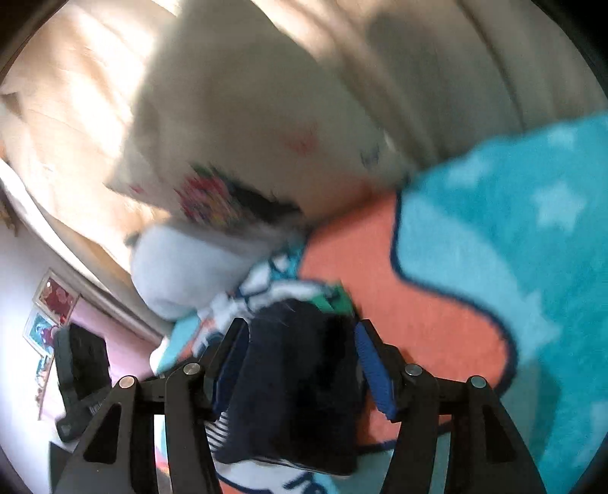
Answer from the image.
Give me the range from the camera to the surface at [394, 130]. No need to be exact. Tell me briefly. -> Roughly 214 mm.
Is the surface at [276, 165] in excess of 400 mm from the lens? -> Nope.
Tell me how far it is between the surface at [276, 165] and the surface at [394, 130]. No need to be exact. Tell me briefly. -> 138 mm
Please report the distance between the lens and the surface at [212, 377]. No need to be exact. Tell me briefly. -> Estimated at 68 mm.
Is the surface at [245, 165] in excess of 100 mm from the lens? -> Yep.
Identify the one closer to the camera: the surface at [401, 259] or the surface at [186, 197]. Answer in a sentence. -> The closer one is the surface at [401, 259].
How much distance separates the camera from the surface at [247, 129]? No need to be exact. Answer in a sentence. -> It's roughly 175 mm from the lens.
